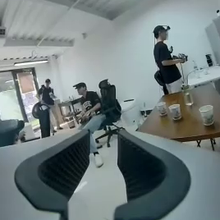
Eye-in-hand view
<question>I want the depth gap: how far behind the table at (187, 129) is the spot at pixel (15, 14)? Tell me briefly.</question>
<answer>Depth difference is 0.87m.</answer>
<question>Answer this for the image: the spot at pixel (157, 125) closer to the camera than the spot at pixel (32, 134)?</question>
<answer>Yes.</answer>
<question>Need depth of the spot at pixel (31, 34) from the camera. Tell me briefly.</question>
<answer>2.48m or so.</answer>
